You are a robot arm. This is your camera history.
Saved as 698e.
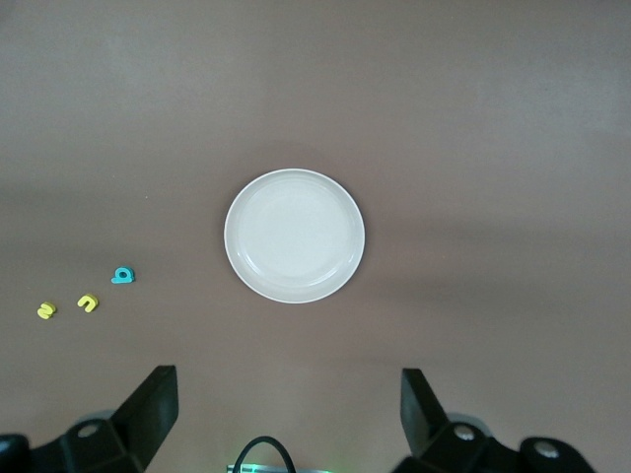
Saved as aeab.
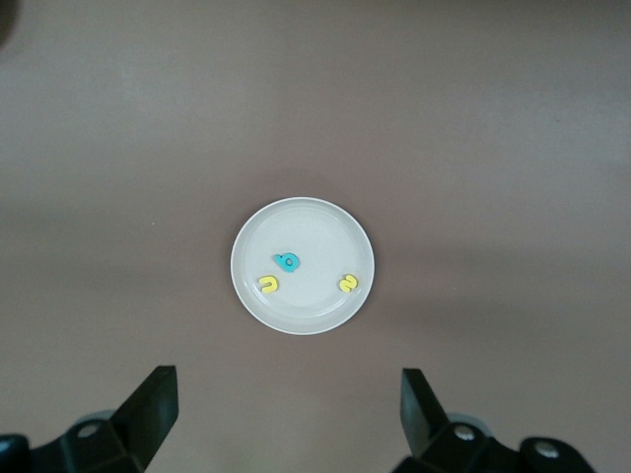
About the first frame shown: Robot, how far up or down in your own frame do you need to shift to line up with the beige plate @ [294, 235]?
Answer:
1.8 centimetres up
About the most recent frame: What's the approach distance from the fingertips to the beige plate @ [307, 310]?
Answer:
approx. 39.2 centimetres
